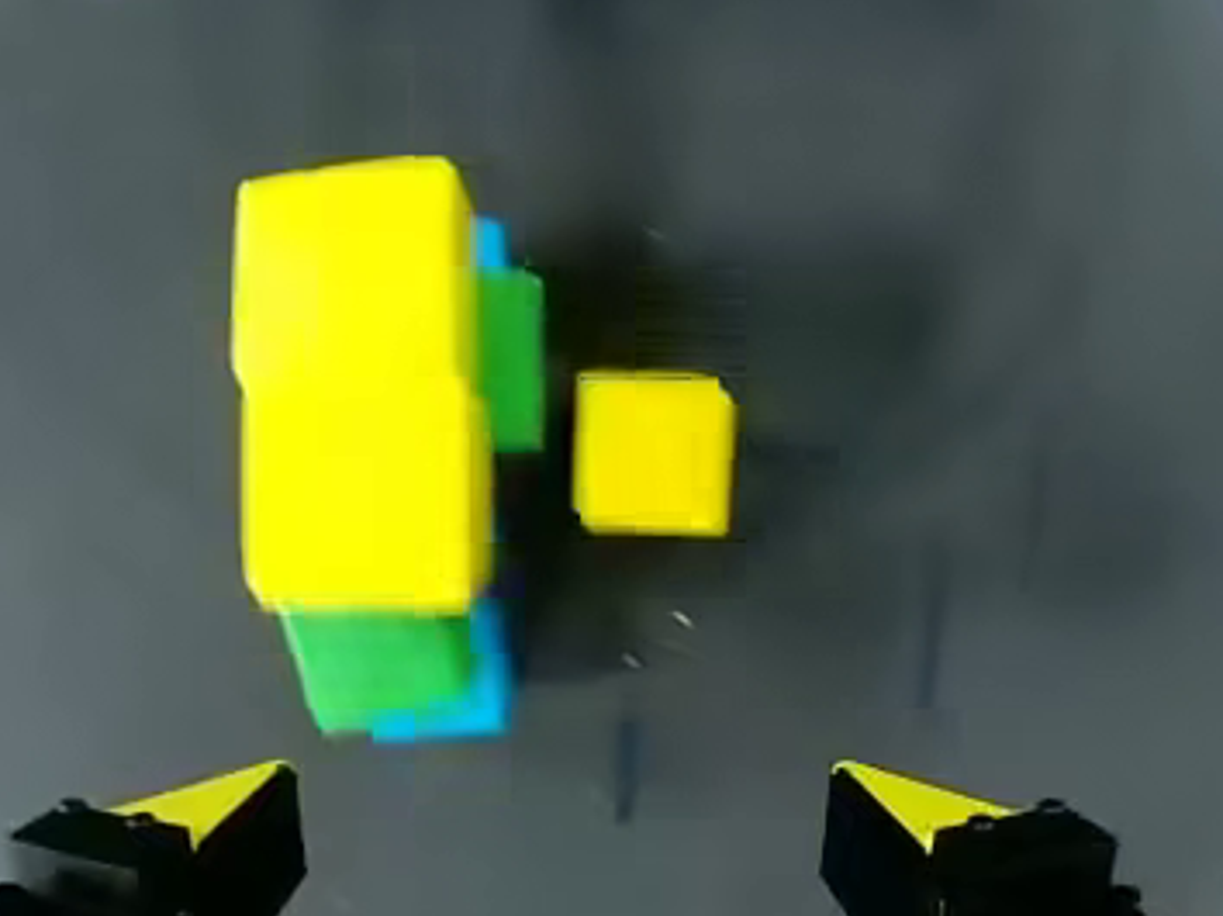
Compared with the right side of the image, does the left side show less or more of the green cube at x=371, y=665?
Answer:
More.
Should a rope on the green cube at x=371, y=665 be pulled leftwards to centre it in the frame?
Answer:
No.
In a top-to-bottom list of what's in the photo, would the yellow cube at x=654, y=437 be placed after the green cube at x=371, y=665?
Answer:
No.
